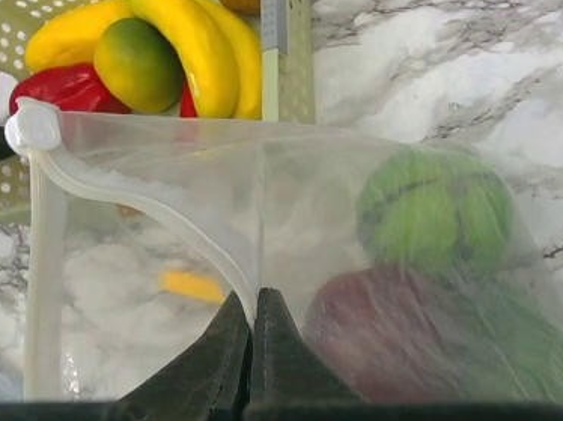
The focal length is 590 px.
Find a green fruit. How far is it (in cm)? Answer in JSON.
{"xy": [434, 211], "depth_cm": 34.3}
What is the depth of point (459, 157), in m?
0.362
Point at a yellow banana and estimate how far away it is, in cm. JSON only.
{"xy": [203, 48], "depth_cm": 40.1}
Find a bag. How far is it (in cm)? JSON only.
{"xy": [396, 251], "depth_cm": 33.7}
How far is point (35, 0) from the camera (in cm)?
51.9
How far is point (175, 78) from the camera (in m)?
0.458
